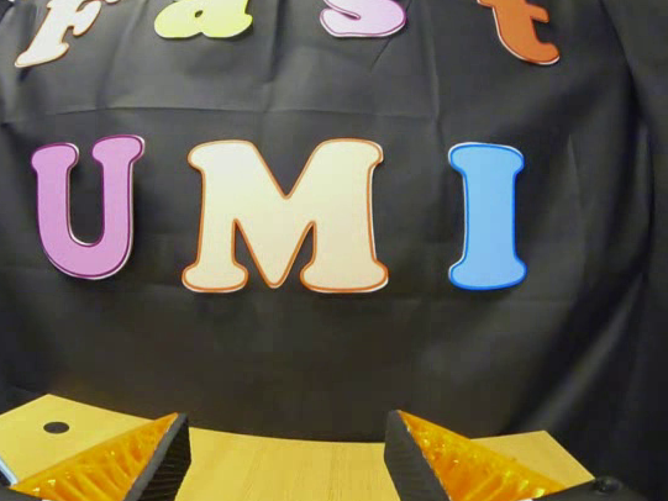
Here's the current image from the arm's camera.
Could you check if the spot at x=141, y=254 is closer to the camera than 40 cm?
no
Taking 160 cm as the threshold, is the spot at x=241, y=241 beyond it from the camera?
no
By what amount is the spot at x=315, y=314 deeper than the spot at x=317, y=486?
18.3 cm
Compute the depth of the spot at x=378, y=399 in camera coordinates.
71.6 cm
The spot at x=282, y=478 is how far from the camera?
54.9 cm
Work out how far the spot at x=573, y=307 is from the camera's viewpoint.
72.7 cm
